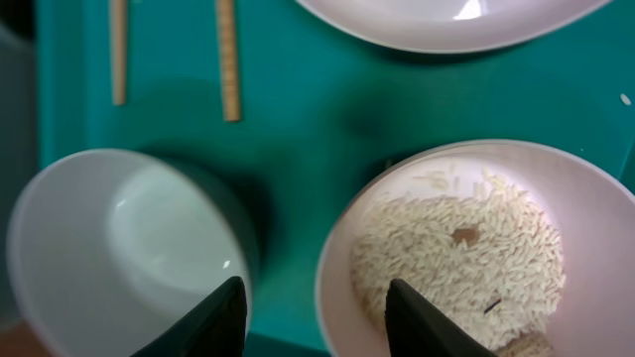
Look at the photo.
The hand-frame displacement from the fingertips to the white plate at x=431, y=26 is 2 in to the right, 3 in up and 3 in forward.
